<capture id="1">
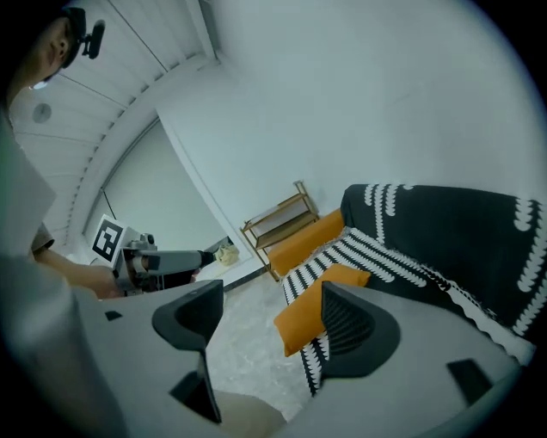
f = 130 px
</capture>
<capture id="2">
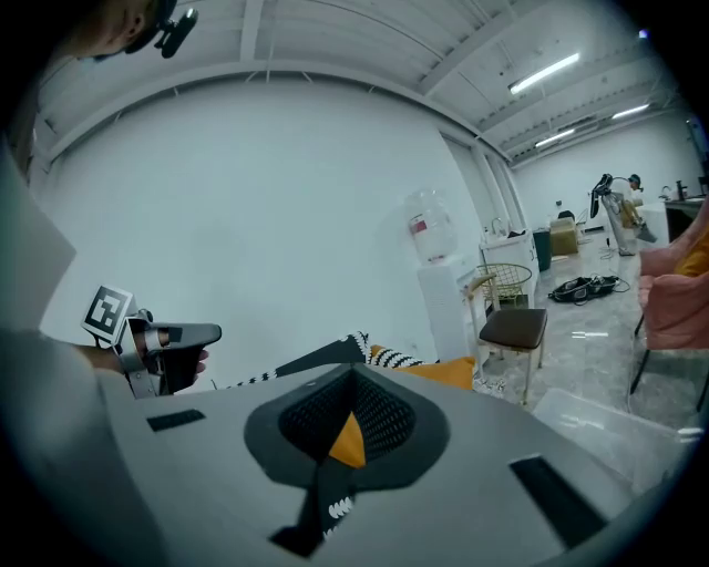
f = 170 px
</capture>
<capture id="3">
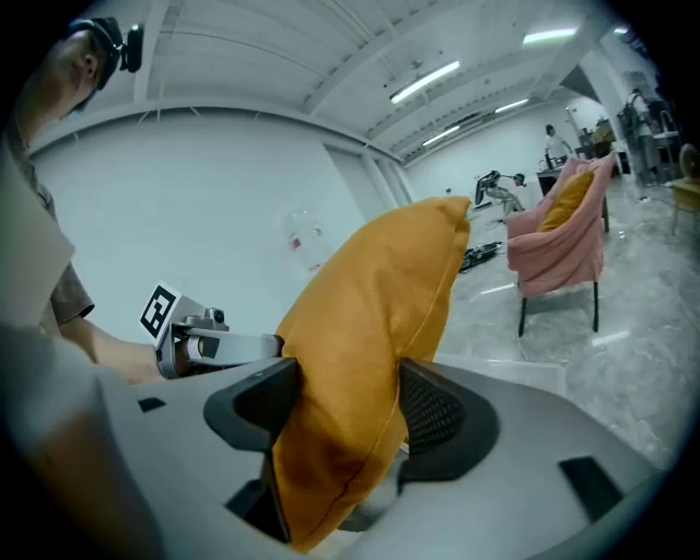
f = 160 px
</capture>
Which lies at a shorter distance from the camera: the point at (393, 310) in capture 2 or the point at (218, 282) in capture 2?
The point at (218, 282) in capture 2.
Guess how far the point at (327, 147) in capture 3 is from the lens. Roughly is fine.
Approx. 8 ft.
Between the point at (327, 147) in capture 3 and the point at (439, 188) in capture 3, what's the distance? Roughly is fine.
Approx. 14 ft.
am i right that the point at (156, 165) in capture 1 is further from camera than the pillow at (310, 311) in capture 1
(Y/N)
Y.
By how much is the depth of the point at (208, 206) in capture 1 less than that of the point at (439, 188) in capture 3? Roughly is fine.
11 ft.
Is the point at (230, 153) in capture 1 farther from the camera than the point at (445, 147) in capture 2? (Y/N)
N.
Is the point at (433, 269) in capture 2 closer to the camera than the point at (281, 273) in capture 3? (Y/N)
Y.
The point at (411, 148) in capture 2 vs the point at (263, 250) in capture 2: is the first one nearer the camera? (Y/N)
N.
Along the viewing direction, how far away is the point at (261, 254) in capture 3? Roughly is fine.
Approx. 4 ft.
